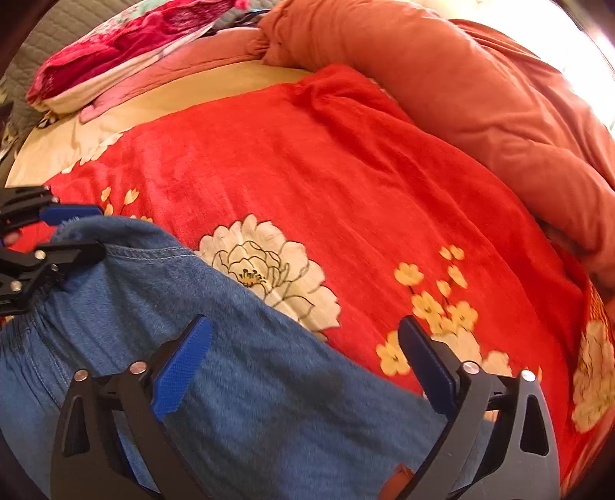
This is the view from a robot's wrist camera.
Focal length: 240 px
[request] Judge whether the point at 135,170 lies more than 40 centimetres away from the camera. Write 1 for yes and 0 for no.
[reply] 0
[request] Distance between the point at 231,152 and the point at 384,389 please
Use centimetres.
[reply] approx. 24.2 centimetres
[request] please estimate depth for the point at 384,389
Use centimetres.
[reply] approx. 11.5 centimetres
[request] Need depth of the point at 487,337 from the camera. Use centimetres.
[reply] approx. 14.9 centimetres
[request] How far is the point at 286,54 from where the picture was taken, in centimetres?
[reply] approx. 41.8 centimetres
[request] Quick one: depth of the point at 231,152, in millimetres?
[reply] approx. 218 millimetres
